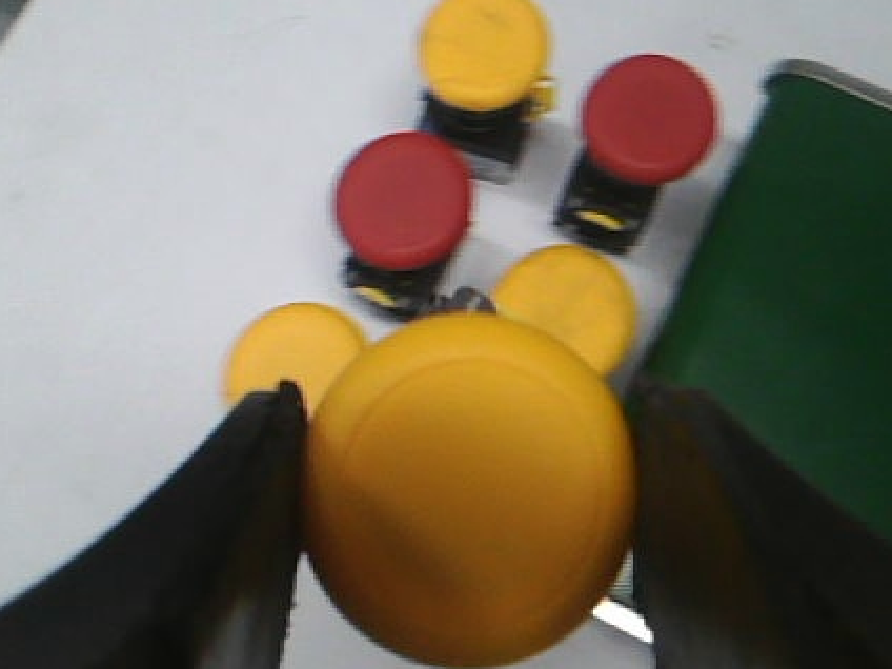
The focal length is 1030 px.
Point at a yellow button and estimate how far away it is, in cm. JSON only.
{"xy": [470, 470], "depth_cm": 11.4}
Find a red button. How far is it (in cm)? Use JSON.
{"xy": [404, 190], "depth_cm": 27.5}
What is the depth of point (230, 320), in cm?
34.2
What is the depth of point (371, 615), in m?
0.113
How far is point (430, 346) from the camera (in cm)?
11.8
